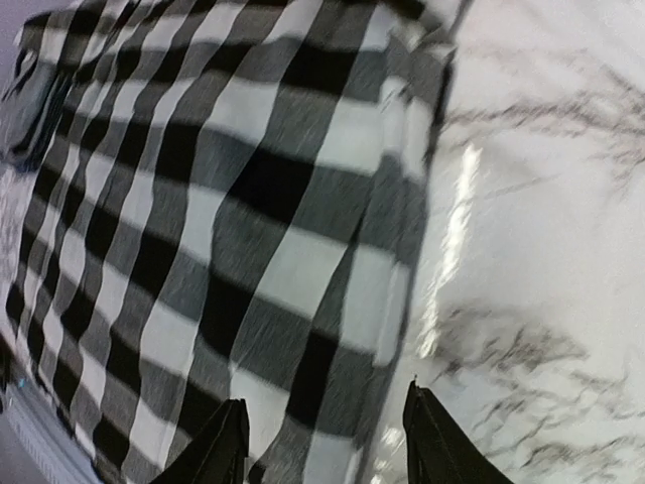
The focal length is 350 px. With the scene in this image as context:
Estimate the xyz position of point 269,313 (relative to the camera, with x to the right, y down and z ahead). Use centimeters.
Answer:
(-2.2, 3.7, 16.8)

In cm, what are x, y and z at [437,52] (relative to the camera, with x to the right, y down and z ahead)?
(7.1, -10.7, 17.2)

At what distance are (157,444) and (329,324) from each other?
164 millimetres

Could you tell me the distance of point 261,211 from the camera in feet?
0.601

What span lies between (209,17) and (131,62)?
0.101 metres

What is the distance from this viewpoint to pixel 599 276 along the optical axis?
123 mm

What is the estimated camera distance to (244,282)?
17.2cm

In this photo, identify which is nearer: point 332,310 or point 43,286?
point 332,310

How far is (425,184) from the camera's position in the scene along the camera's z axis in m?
0.164

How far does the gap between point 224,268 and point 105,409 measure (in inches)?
6.83

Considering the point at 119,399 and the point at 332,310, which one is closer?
the point at 332,310

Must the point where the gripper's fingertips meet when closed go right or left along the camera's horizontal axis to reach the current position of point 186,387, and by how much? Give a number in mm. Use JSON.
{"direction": "left", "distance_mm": 79}

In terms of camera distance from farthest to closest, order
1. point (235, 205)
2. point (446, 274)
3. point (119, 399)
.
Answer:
point (119, 399) > point (235, 205) > point (446, 274)

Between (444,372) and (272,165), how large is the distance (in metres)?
0.141

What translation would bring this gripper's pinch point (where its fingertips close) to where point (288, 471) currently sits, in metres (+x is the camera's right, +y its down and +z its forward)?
(-0.012, 0.052, 0.037)

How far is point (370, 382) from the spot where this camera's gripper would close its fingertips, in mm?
40

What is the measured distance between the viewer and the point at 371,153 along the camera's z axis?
0.572 feet

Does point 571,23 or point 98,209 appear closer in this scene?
point 571,23

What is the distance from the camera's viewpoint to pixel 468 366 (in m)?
0.141

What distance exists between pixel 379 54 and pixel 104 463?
364 mm

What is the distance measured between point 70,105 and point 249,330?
34.7 centimetres

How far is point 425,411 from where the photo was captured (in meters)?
0.076

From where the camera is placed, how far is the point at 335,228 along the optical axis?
0.569 feet

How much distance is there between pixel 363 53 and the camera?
0.612 ft

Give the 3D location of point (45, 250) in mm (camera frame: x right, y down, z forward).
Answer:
(-290, 13, 299)

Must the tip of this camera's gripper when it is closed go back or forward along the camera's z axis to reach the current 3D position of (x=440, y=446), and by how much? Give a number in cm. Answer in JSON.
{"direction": "back", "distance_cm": 3.1}

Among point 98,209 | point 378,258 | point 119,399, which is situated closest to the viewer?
point 378,258
